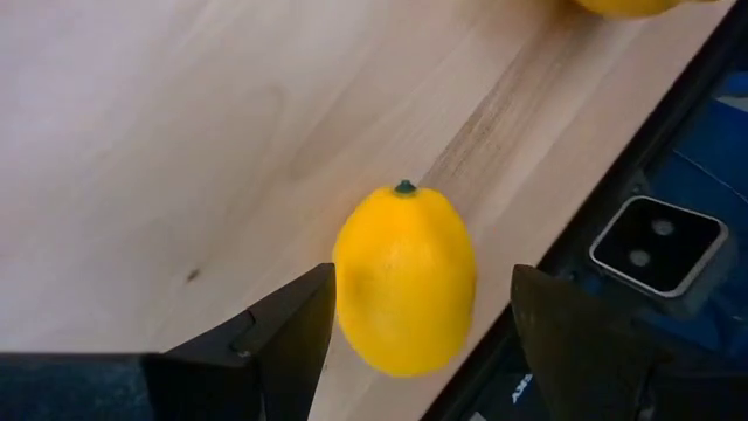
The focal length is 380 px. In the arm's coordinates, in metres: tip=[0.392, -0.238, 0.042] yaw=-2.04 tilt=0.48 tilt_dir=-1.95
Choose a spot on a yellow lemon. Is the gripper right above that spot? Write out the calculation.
Yellow lemon: pixel (406, 278)
Spot straight below the gripper: (406, 276)
Gap right in the picture ≈ 0.000 m
Gap up in the picture ≈ -0.002 m
Picture right, in the arm's axes = (cos(yaw), sin(yaw)) = (cos(-2.04), sin(-2.04)) = (-0.452, -0.892)
Picture up, in the arm's axes = (-sin(yaw), cos(yaw)) = (0.892, -0.452)
Move = gap right × picture right + gap up × picture up = 0.000 × (-0.452, -0.892) + (-0.002) × (0.892, -0.452) = (-0.002, 0.001) m
Target = tip + move = (0.392, -0.238) + (-0.002, 0.001) = (0.390, -0.237) m
Length of the move = √((-0.002)² + 0.001²) = 0.002 m
Lined up (within 0.02 m)? 0.002 < 0.02, so yes
